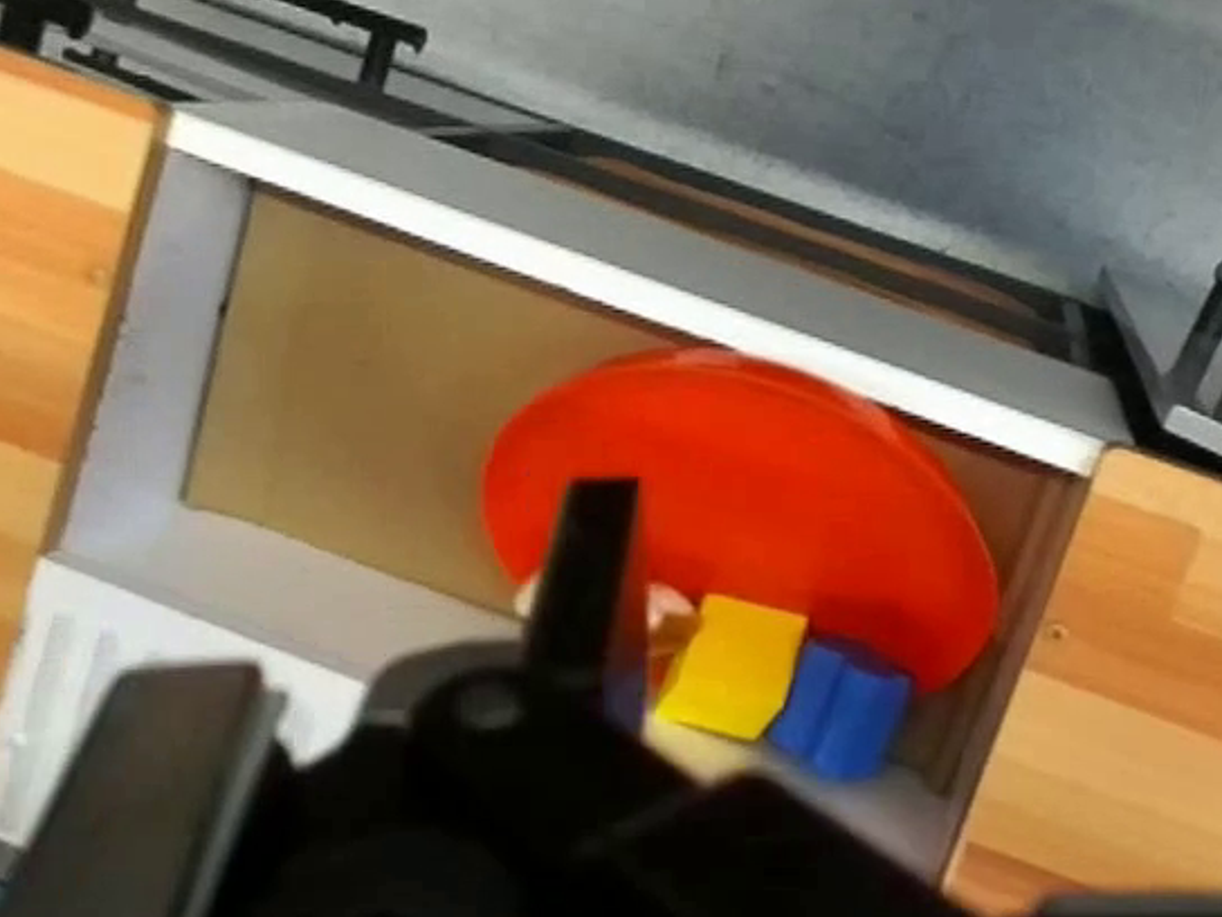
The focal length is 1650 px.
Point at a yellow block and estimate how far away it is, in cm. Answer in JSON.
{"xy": [735, 664], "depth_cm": 61.7}
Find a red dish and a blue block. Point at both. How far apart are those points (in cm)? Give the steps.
Red dish: at (771, 500), depth: about 59.6 cm
Blue block: at (843, 713), depth: about 60.3 cm
Difference across the image: about 8.3 cm
Depth difference = 60.3 - 59.6 = 0.7 cm
Straight-line distance = sqrt(difference across the image^2 + depth difference^2) = sqrt(8.3^2 + 0.7^2) = 8.3 cm
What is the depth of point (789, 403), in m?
0.572
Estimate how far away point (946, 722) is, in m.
0.617
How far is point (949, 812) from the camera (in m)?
0.589
